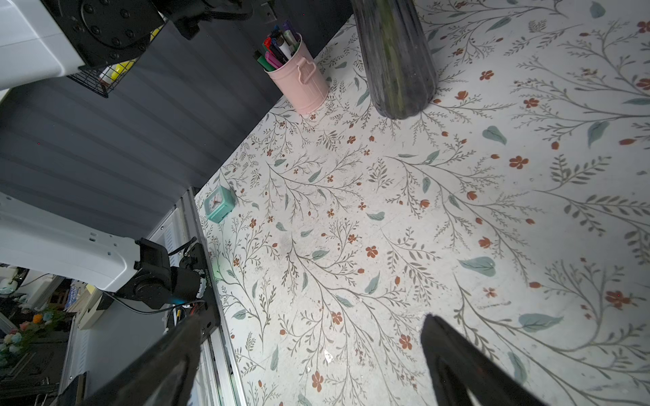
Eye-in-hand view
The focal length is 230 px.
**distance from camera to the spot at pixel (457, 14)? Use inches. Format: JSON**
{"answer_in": 16.0}

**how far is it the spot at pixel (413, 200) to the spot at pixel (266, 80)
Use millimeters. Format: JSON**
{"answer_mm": 506}

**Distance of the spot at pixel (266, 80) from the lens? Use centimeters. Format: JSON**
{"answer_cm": 61.9}

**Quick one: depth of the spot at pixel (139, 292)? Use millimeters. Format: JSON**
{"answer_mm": 357}

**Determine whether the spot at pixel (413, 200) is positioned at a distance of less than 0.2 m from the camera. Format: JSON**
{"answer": false}

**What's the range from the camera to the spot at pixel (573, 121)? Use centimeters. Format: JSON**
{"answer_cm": 25.7}

